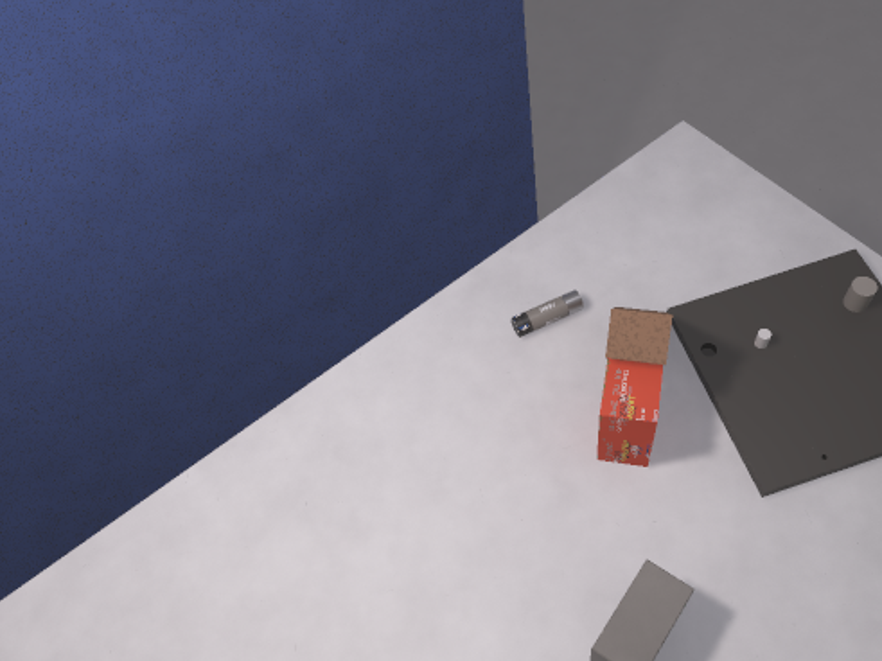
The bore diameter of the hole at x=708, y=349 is 0.015 metres.
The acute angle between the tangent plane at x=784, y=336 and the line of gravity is 90 degrees.
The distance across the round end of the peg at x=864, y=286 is 0.022 metres.
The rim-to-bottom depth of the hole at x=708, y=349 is 0.009 metres.
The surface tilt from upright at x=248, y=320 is 0 degrees.
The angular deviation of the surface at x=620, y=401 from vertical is 90 degrees.
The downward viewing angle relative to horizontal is 56 degrees.
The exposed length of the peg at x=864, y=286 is 0.026 metres.
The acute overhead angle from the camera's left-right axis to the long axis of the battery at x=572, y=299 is 23 degrees.
